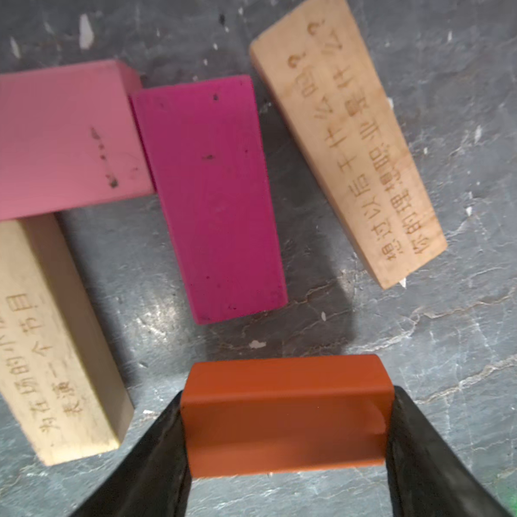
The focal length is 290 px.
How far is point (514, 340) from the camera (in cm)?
12.8
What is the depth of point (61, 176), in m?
0.069
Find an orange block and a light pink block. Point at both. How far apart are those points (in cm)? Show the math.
Orange block: pixel (272, 415), depth ≈ 8.1 cm
Light pink block: pixel (25, 144), depth ≈ 6.6 cm
Offset across the image ≈ 8.7 cm
Depth offset = 8.1 - 6.6 = 1.5 cm
Total distance = √(offset across the image² + depth offset²) = √(8.7² + 1.5²) = 8.8 cm
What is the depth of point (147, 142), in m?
0.070
